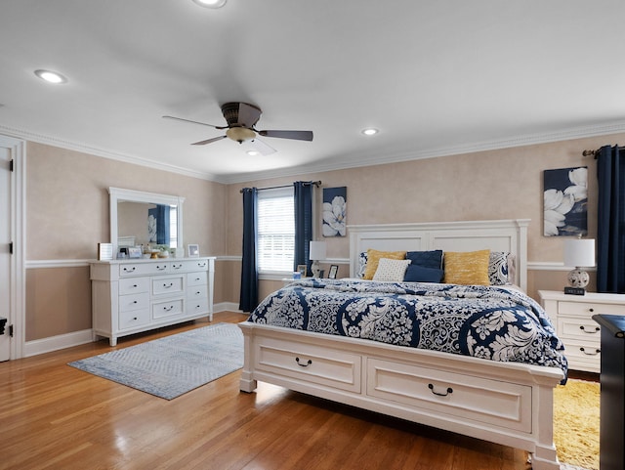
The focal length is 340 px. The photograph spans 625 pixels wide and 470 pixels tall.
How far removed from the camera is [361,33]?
197 cm

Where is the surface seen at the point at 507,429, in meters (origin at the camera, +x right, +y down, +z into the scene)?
(1.05, 1.05, 1.85)

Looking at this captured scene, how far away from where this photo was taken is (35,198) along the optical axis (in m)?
3.77

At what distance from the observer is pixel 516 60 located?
7.37 ft

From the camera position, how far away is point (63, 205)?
13.1ft

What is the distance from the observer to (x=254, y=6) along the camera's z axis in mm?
1740

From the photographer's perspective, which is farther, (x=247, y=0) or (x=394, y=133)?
(x=394, y=133)

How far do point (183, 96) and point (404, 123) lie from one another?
2.09 m

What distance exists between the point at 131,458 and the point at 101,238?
3233 millimetres

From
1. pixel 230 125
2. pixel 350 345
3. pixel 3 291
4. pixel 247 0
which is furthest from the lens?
pixel 3 291

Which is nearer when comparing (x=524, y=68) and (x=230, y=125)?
(x=524, y=68)

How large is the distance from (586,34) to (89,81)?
3276 millimetres

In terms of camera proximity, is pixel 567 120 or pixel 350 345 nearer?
pixel 350 345

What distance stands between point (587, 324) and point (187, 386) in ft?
11.6

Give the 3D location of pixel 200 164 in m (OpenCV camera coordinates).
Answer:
(-1.69, -1.06, 5.18)

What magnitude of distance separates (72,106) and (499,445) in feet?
13.5

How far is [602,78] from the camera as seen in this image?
2.51m

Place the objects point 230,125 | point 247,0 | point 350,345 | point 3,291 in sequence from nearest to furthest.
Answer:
point 247,0 → point 350,345 → point 230,125 → point 3,291

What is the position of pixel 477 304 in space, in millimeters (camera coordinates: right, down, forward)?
(1003, 423, 2088)

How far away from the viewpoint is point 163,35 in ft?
6.49

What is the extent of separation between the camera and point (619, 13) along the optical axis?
1798 mm

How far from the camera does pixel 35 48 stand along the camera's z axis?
6.88 feet

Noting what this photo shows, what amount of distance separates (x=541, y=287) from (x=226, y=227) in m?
4.83
